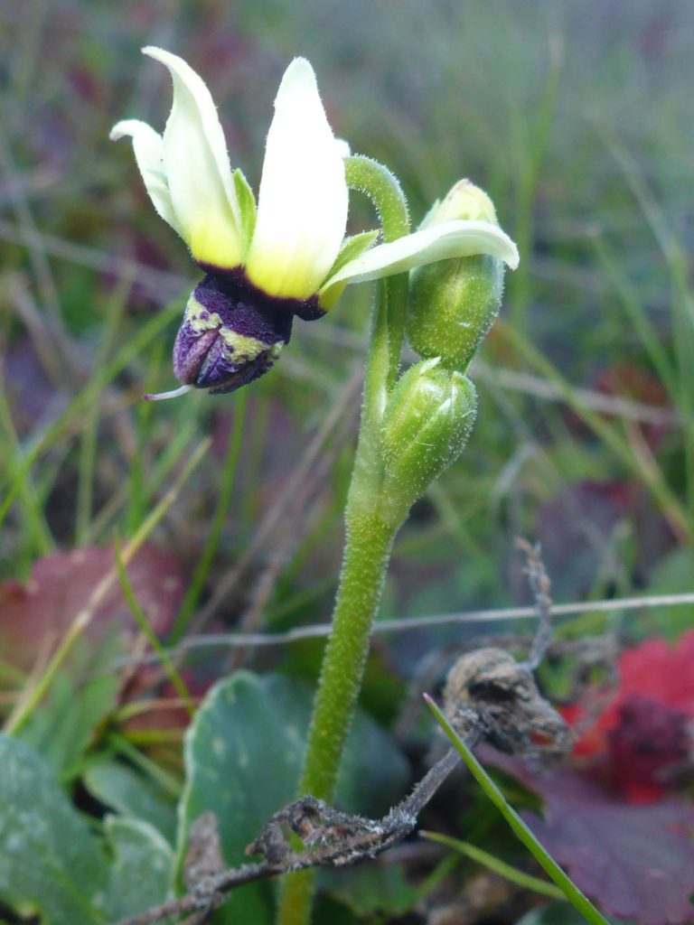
### Where along the depth axis is the green flower bud at pixel (455,289), counting from the camera (cm)? Just the number.
6.4

